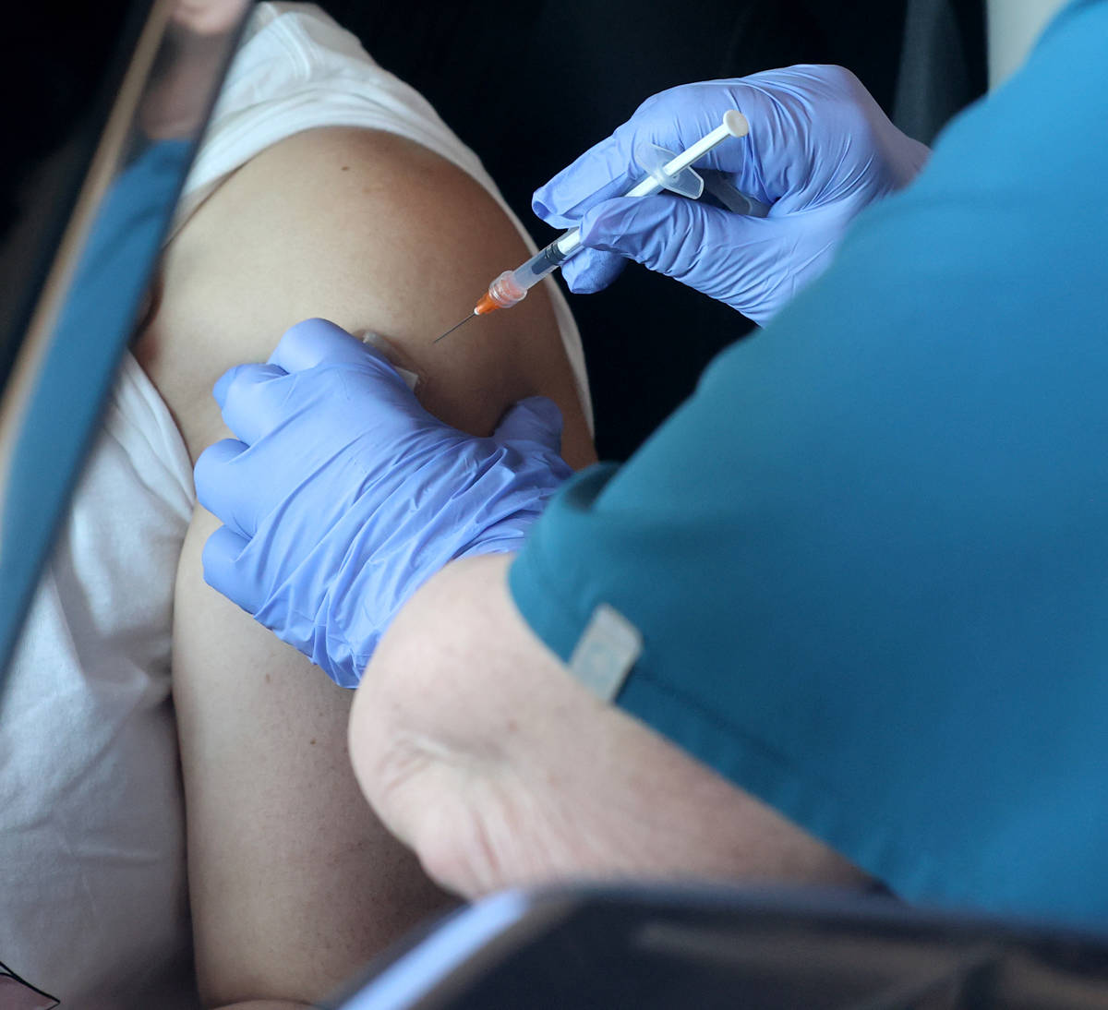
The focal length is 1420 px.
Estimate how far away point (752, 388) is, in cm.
35.5
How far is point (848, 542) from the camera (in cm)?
34.5
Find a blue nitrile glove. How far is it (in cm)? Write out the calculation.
Location: (771, 166)
Endpoints: (548, 222), (924, 146)
Span in the image = √((924 − 548)² + (222 − 146)²) = 384 px
Actual span ≈ 14.0 cm
Distance from the camera = focal length × actual span ÷ span in the image = 1420 × 14.0 ÷ 384 = 51.8 cm
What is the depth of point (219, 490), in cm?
53.0
